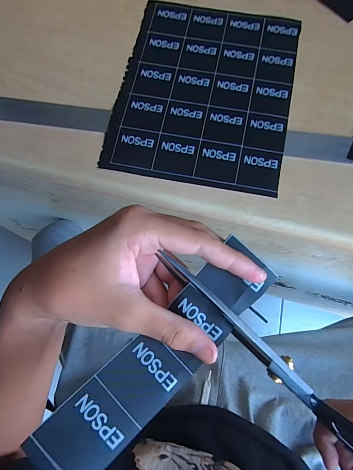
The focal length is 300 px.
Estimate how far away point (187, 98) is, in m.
0.305
